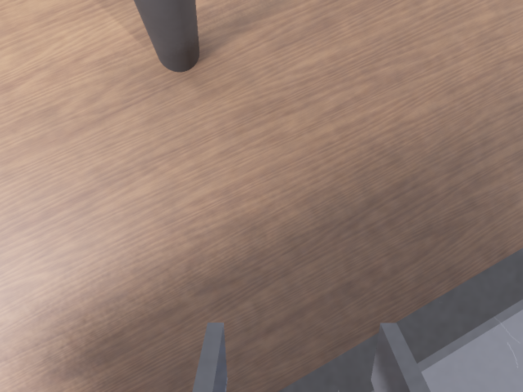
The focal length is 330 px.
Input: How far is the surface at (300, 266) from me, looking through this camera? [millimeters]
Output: approx. 778 millimeters
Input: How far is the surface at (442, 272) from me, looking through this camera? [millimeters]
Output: approx. 838 millimeters
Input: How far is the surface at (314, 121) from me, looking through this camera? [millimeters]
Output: approx. 762 millimeters
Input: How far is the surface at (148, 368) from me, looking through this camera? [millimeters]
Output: approx. 736 millimeters
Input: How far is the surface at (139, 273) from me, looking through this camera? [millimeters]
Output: approx. 721 millimeters
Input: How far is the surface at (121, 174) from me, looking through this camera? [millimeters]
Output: approx. 703 millimeters
